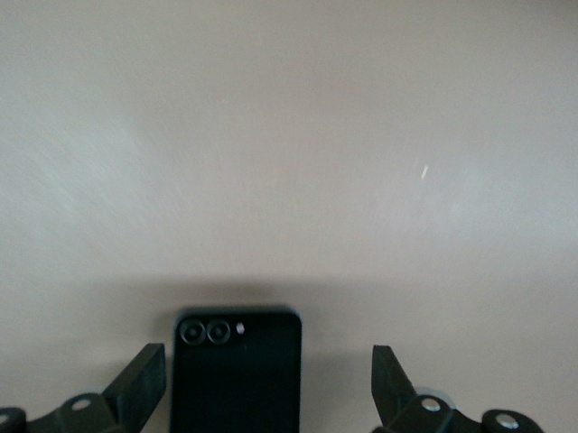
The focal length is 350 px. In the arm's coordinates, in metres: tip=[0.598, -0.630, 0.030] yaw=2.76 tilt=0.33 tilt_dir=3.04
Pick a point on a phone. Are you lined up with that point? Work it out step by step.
Phone: pixel (237, 354)
Going straight down, the gripper lands at: (260, 338)
Offset right in the picture ~ -0.012 m
Offset up in the picture ~ -0.006 m
Picture right, in the arm's axes = (cos(yaw), sin(yaw)) = (cos(2.76), sin(2.76)) = (-0.928, 0.372)
Picture up, in the arm's axes = (-sin(yaw), cos(yaw)) = (-0.372, -0.928)
Move = offset right * picture right + offset up * picture up = -0.012 * (-0.928, 0.372) + (-0.006) * (-0.372, -0.928) = (0.013, 0.001) m
New position = tip + move = (0.598, -0.630) + (0.013, 0.001) = (0.611, -0.629) m
Distance to move = sqrt(0.013**2 + 0.001**2) = 0.013 m
Lined up (within 0.02 m)? 0.013 < 0.02, so yes
